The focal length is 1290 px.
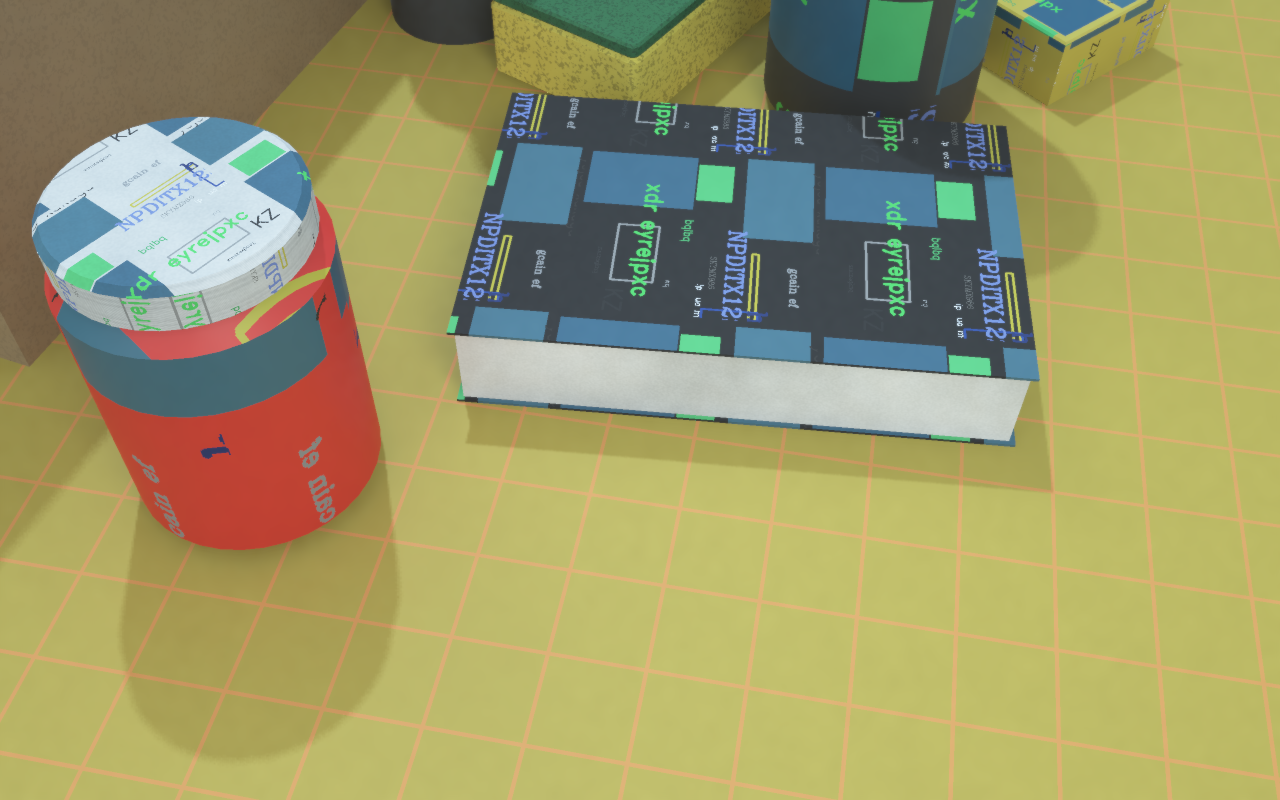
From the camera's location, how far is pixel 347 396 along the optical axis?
14.32 inches

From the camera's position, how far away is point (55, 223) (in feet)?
1.038

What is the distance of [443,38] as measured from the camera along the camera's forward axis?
0.550 metres

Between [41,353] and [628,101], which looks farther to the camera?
[628,101]

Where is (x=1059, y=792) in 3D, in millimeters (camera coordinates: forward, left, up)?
(337, -109, -102)

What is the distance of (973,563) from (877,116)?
186mm

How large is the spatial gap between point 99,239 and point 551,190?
166 millimetres

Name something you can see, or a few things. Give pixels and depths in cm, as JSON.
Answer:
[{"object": "book", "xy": [749, 270], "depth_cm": 41.6}]

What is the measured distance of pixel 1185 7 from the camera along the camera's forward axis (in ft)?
1.885

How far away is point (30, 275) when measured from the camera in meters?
0.419

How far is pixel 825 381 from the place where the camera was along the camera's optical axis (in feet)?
1.310

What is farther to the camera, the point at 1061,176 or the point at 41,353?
the point at 1061,176

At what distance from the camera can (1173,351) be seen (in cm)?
43.9

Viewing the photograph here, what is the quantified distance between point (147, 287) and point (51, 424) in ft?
0.456

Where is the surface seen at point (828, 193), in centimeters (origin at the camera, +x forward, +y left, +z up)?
(44.1, -6.4, 7.1)

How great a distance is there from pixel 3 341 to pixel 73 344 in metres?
0.121

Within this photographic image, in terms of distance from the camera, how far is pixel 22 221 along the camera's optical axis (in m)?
0.409

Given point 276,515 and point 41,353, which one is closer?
point 276,515
